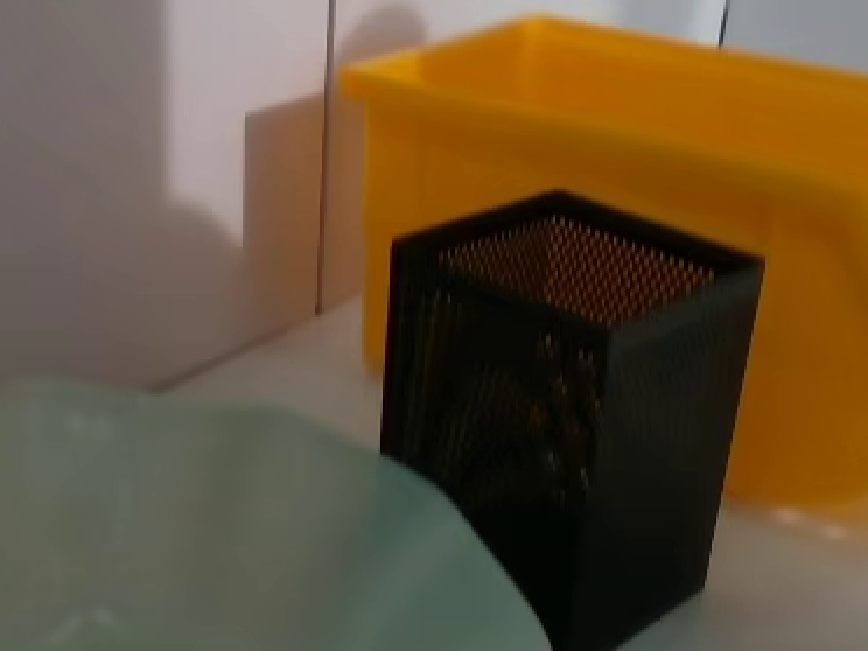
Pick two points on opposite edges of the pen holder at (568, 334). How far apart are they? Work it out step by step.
Physical size ≈ 9.9 cm
Opposite edges: (383, 403), (727, 468)
Size in the image = sqrt((727 - 383)^2 + (468 - 403)^2) = 350 px
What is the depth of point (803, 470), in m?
0.454
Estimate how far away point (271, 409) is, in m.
0.383
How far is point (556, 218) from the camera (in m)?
0.417
